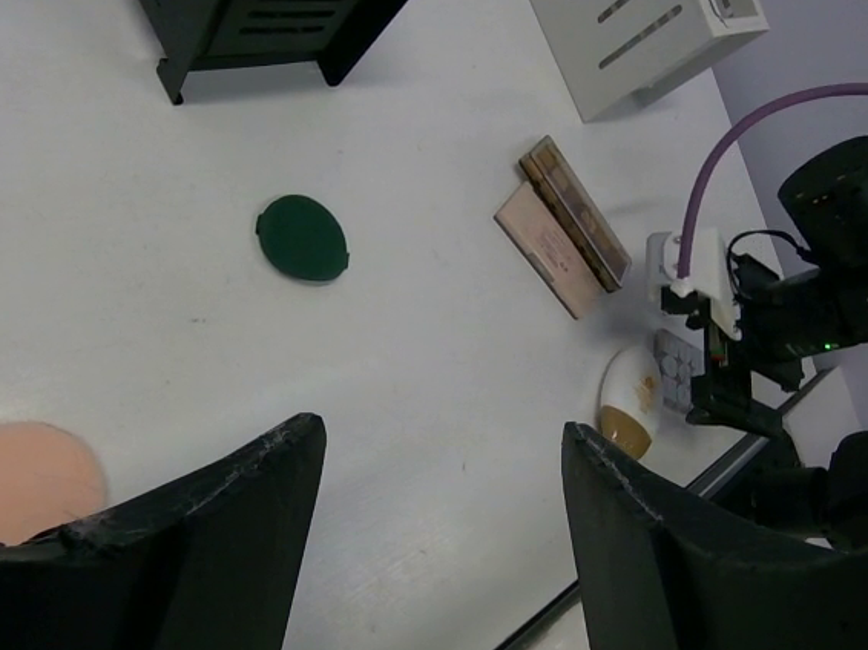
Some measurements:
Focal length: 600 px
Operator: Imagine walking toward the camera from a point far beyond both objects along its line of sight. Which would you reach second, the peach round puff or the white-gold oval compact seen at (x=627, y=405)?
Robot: The peach round puff.
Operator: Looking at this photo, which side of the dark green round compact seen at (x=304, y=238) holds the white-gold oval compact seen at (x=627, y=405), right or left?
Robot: Right.
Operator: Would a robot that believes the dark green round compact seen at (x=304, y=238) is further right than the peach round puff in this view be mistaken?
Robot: No.
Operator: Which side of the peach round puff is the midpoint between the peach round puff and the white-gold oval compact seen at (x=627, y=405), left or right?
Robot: Right.
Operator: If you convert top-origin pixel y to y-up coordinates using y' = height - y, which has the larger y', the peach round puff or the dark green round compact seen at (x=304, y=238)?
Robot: The dark green round compact.
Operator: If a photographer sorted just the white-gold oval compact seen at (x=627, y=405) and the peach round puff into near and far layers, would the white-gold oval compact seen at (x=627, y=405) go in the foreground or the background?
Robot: The background.
